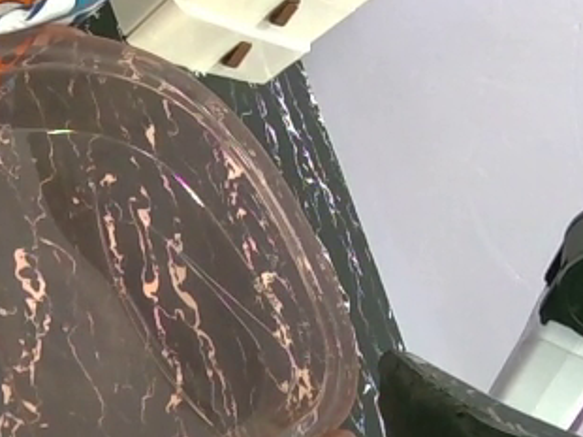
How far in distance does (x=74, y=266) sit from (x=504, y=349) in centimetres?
60.1

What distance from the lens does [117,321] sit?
1.934 feet

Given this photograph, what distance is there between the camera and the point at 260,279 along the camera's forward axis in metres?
0.67

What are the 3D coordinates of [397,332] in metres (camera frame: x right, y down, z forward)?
(0.136, 0.151, 0.991)

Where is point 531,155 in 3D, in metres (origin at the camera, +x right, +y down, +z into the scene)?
(0.298, -0.078, 0.985)

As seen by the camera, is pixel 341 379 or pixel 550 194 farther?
pixel 550 194

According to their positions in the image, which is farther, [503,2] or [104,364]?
[503,2]

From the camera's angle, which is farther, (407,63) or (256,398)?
(407,63)

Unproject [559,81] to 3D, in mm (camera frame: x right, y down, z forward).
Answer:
(329, -168, 981)

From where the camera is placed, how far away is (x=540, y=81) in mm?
994

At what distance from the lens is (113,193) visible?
658mm

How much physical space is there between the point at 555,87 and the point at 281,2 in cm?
37.7

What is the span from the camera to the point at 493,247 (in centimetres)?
99.2

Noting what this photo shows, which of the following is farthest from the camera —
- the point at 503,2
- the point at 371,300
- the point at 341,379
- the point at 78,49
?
the point at 503,2

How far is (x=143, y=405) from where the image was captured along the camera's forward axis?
1.870 ft

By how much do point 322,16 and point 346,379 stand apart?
470 mm

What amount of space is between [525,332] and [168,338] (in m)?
0.28

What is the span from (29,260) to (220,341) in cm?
20.2

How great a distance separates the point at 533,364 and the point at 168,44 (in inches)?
20.04

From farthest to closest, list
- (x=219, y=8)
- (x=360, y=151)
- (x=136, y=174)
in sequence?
(x=360, y=151), (x=219, y=8), (x=136, y=174)

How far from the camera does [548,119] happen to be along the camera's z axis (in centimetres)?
98.0

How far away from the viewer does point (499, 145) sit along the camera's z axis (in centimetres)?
100.9

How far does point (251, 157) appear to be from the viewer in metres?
0.66
